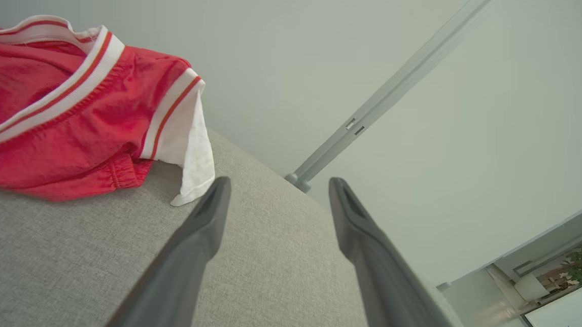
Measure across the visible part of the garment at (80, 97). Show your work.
Actual size ≈ 12.2 cm
Endpoints: (76, 197), (83, 32)
Size in the image = sqrt((83 - 76)^2 + (197 - 32)^2) = 165 px
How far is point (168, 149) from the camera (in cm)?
23.1
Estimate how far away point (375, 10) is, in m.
0.525
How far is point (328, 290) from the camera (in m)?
0.305
